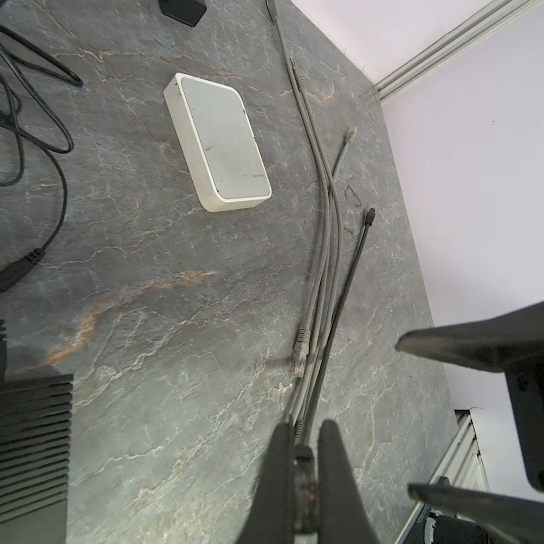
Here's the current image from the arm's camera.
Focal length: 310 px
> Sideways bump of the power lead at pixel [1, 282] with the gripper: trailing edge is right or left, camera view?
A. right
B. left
A.
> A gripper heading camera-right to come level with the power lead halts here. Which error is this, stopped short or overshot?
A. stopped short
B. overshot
B.
